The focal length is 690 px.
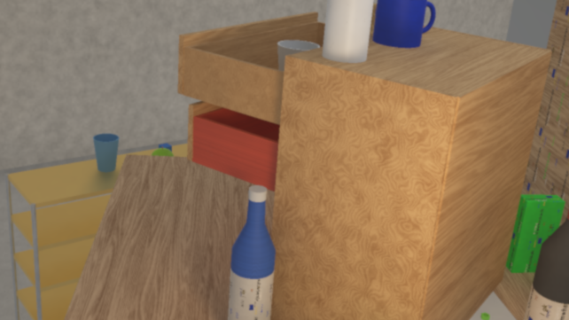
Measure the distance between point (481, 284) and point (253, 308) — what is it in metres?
0.482

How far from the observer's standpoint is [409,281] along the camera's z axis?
1.098m

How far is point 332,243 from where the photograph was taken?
1.168m

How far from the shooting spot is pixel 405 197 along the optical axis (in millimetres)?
1061

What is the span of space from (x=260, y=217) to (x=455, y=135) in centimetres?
35.9

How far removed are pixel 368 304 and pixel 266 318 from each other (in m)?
0.190

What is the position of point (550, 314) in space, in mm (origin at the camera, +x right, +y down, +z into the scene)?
(458, 265, 1183)

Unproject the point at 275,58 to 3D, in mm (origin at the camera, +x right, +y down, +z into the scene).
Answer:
(-20, -222, 1508)

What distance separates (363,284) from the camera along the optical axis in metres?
1.153

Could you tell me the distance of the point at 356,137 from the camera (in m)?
1.084

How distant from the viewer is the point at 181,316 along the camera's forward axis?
1.322m

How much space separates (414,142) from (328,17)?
0.824 feet

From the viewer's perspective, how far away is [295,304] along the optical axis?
4.118 feet

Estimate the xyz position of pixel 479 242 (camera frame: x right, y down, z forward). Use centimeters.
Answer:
(36.4, 15.3, 128.1)

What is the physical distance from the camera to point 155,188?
184.5cm

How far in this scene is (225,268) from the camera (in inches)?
58.92
